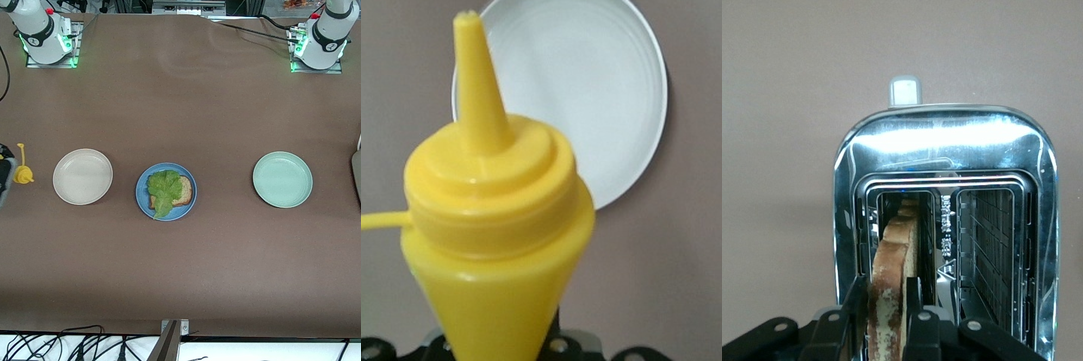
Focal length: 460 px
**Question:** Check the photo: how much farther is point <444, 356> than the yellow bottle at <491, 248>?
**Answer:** 0.030 meters.

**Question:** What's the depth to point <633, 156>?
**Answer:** Point <633, 156> sits about 0.364 meters away.

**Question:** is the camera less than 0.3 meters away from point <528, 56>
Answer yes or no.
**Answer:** No

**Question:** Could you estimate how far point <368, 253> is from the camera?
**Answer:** Maybe 0.541 meters.

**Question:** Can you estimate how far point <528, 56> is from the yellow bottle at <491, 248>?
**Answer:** Estimated: 0.341 meters.

